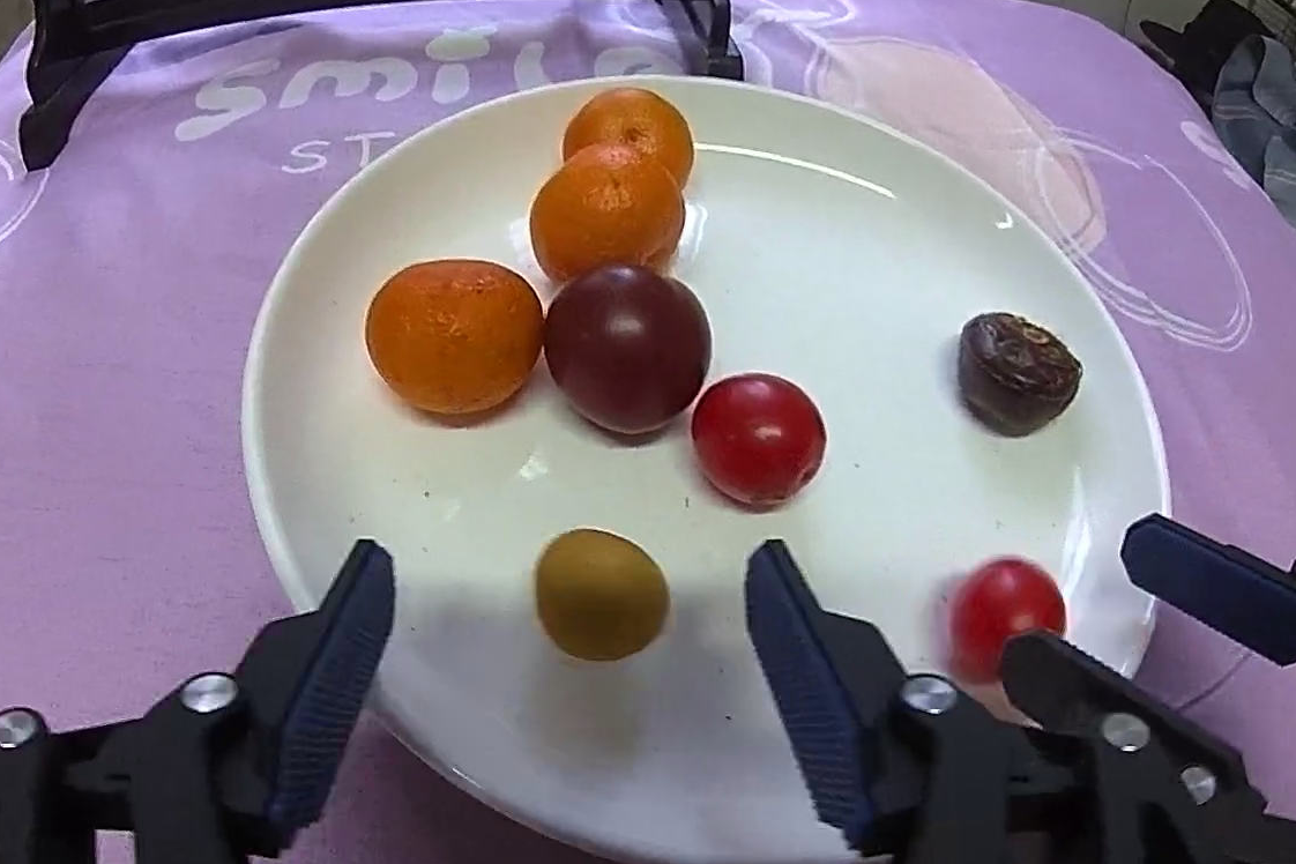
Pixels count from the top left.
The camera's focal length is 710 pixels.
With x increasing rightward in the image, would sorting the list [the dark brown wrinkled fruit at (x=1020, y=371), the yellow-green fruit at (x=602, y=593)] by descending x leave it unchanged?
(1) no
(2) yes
2
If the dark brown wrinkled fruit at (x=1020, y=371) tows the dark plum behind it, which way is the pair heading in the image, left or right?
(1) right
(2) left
1
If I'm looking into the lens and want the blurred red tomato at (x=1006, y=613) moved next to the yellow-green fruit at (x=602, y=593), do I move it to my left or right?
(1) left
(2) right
2
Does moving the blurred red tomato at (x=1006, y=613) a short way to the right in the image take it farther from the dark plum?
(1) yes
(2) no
1
